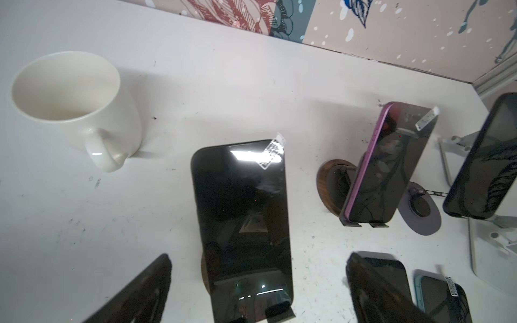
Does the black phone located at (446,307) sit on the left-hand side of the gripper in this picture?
No
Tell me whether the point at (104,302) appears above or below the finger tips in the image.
Below
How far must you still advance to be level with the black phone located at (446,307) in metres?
Roughly 0.067m
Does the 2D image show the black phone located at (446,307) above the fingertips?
No
